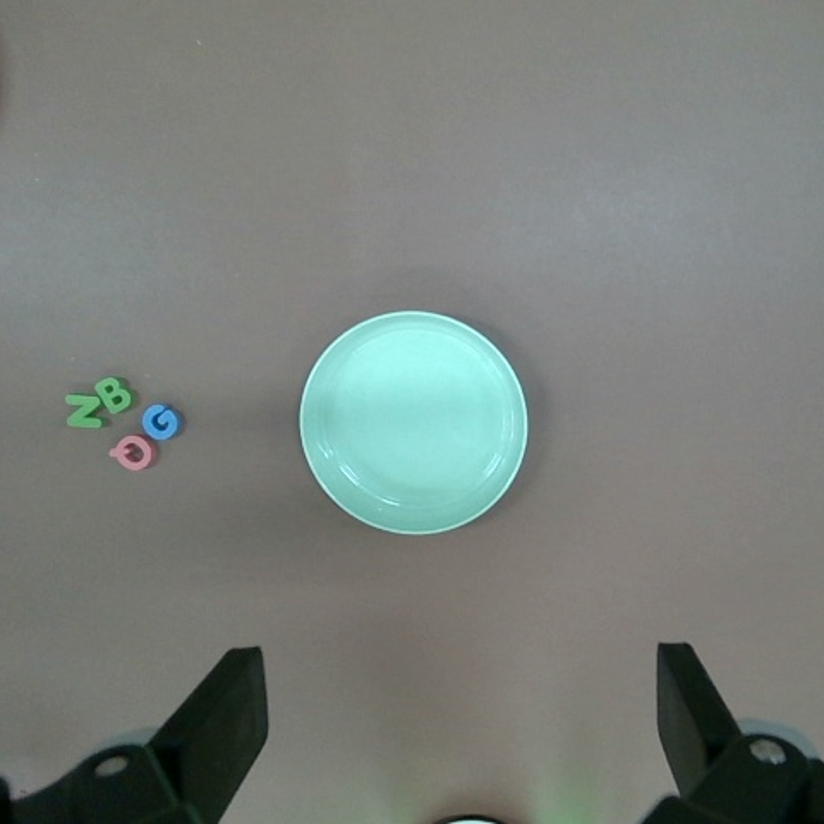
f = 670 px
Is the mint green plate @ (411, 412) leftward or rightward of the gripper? left
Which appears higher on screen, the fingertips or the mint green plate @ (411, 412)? the mint green plate @ (411, 412)
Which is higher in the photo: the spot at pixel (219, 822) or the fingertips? the fingertips
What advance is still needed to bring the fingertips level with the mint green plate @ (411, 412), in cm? 44.0
